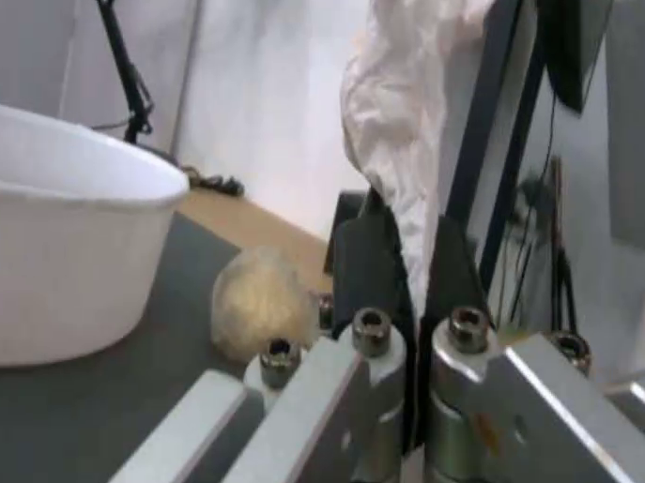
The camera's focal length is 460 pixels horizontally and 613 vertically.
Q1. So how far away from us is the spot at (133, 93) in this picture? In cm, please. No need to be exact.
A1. Approx. 86 centimeters.

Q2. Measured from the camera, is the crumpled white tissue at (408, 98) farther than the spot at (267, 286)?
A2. No.

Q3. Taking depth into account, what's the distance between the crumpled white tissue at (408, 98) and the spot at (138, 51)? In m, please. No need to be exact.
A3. Approx. 1.08 meters.

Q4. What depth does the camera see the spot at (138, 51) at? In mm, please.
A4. Approx. 1056 millimeters.

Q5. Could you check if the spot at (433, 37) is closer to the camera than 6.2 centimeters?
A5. No.

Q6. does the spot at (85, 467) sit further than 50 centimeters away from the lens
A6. No.

